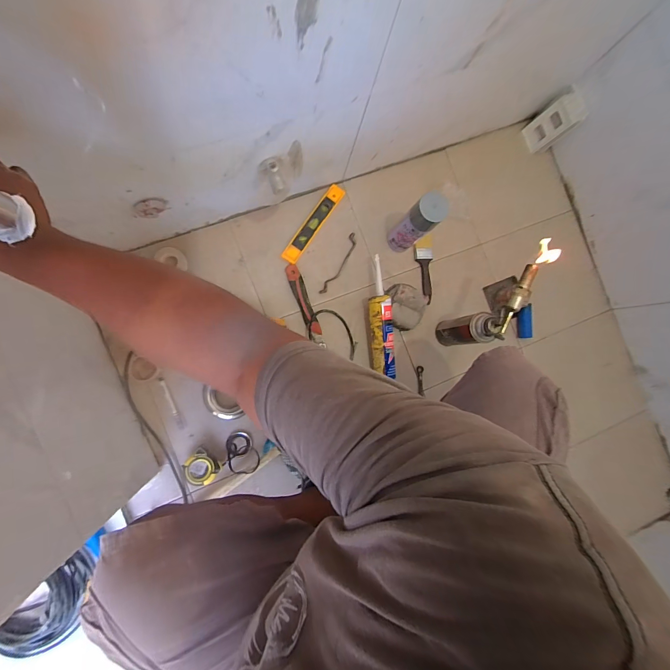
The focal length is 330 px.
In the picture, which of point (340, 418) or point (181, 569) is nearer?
point (340, 418)

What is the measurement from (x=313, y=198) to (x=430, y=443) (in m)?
0.742

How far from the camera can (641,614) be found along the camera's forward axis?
0.436 ft

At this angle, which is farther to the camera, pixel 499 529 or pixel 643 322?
pixel 643 322

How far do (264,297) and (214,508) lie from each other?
0.467m

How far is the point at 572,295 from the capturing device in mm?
900

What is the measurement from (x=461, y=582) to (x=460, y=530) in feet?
0.066

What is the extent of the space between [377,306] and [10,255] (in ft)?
1.999

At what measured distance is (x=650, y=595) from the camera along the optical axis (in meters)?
0.141

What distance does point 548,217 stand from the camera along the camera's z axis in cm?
92.9

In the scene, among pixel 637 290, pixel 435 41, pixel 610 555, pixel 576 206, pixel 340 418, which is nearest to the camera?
pixel 610 555

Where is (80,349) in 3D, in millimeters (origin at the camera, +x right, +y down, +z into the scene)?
(-468, 26, 608)

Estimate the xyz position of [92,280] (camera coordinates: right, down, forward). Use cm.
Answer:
(-21.1, -4.8, 28.9)

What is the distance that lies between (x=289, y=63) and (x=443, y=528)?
532 millimetres

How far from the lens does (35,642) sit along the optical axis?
0.634 metres

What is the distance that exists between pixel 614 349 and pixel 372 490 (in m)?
1.085

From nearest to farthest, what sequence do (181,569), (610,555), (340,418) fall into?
1. (610,555)
2. (340,418)
3. (181,569)

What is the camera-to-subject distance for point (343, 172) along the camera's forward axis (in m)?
0.789

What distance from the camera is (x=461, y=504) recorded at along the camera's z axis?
15.6 cm

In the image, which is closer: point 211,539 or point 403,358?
point 211,539

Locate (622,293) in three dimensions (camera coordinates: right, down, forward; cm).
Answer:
(73.0, -10.5, 84.1)

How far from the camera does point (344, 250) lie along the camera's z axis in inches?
32.14

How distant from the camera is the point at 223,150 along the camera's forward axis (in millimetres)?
540
